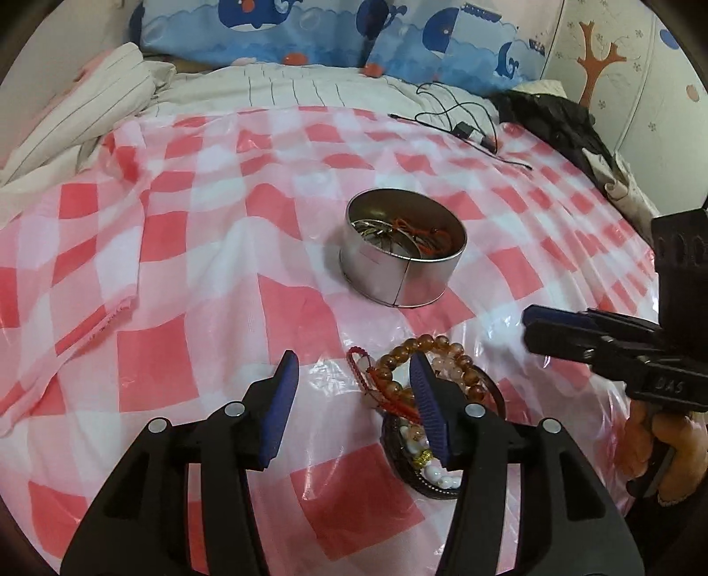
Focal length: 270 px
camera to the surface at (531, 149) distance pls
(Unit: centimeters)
Approximately 56.8 centimetres.

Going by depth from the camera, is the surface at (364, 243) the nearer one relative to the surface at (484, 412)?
No.

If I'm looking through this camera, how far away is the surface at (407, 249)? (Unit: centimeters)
Around 24.0 centimetres.

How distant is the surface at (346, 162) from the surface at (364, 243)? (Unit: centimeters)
Just about 19.1 centimetres.

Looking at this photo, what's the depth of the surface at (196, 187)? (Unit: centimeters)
Somewhere near 23.7 centimetres.

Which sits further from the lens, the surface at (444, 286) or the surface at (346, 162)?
the surface at (346, 162)

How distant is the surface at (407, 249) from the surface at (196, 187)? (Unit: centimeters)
Somewhere around 22.3 centimetres.

